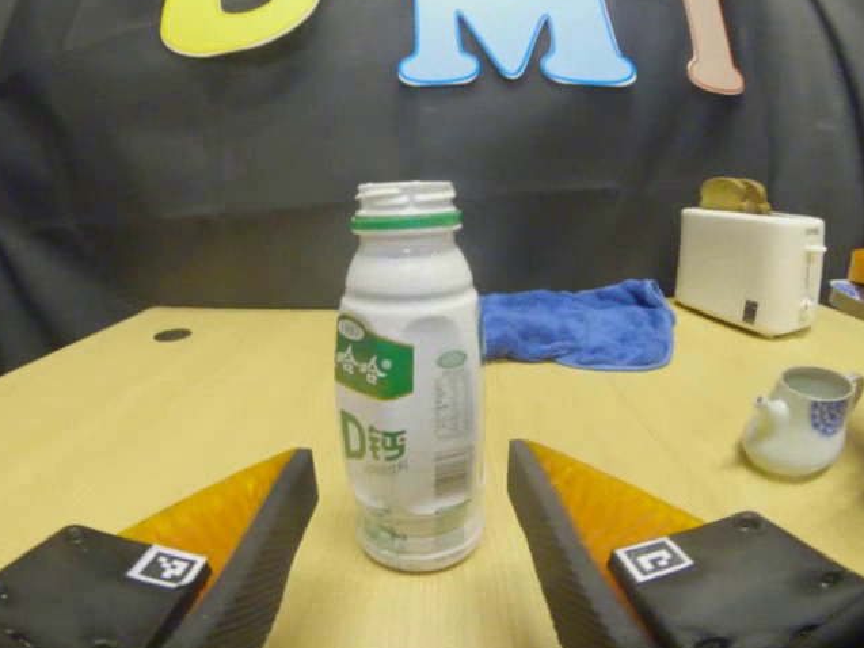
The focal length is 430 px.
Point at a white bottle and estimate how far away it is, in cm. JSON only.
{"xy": [407, 359], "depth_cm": 14.4}
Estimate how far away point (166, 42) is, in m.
0.589
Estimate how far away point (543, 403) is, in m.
0.347
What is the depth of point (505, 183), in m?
0.607
